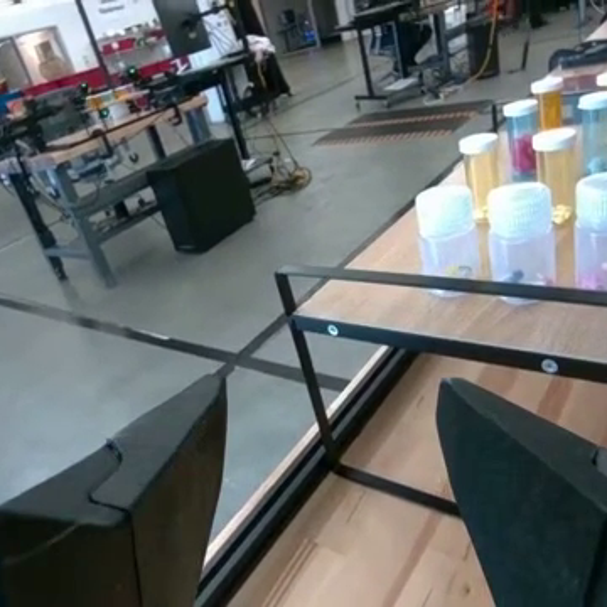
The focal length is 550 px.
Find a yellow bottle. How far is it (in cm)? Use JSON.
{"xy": [553, 142], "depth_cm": 34.9}
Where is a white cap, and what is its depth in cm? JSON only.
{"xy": [520, 201], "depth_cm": 28.3}
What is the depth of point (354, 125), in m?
4.78
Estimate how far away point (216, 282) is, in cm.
289.9
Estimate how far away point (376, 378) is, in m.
0.48
